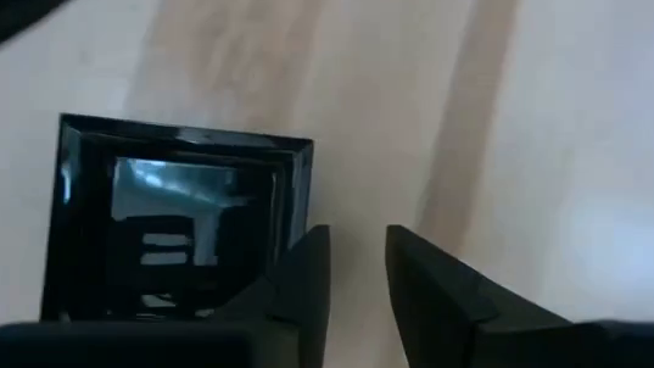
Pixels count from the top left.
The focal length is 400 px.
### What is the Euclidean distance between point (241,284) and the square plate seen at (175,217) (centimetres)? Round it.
2 centimeters.

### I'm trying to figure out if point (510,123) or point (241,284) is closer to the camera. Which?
Point (241,284).

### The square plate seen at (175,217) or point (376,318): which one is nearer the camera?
The square plate seen at (175,217).

